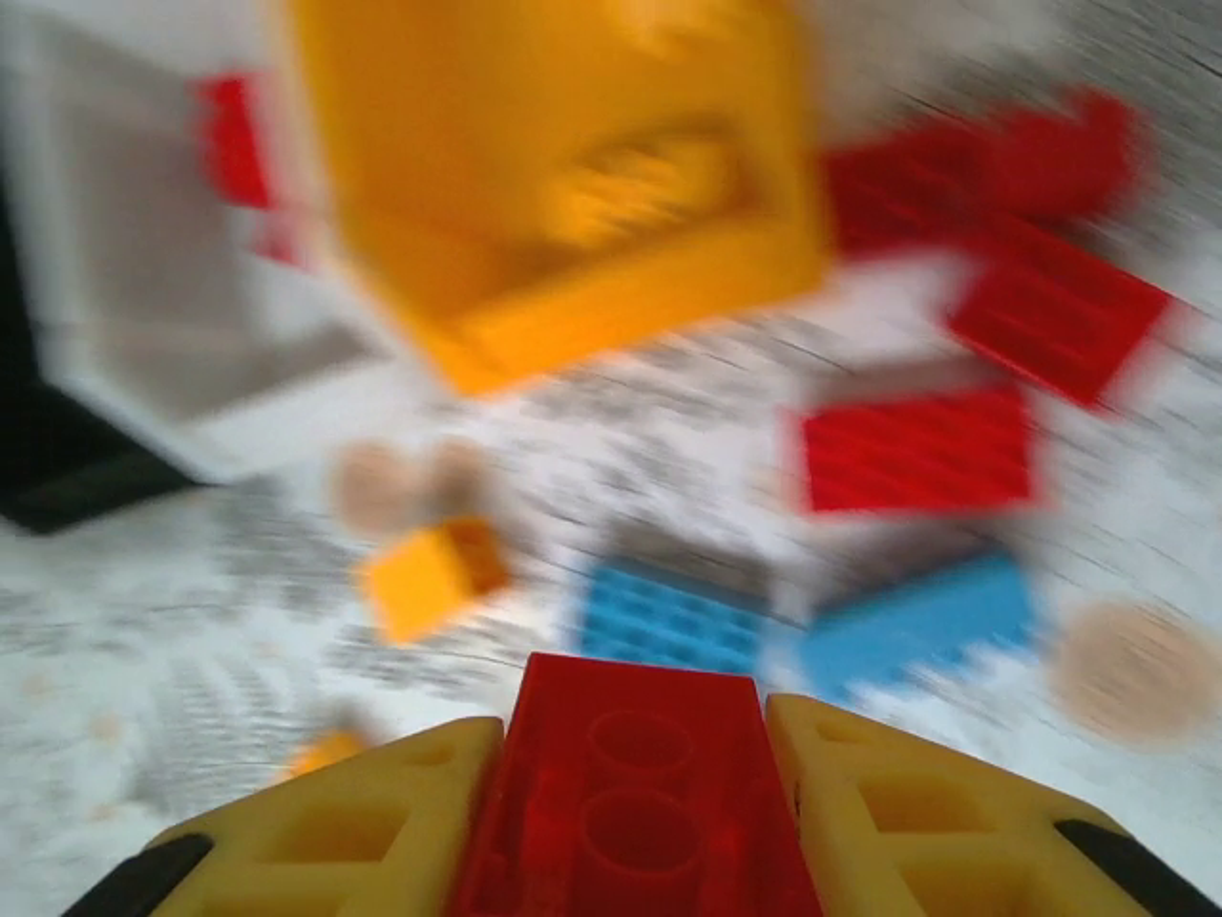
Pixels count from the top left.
<question>Hey, how wide's the blue brick at x=923, y=621? Measure in centimetres. Just the number.</question>
<answer>2.2</answer>
<question>The orange lego at x=566, y=180 or the blue brick at x=923, y=621: which one is nearer the camera?</question>
<answer>blue brick</answer>
<question>what length is the blue brick at x=923, y=621
Measure in centimetres. Just the number.</question>
<answer>5.9</answer>
<question>So how far is the red lego at x=634, y=803 from the blue brick at x=923, y=621? Measure in centimetres. Just the number.</question>
<answer>13.9</answer>
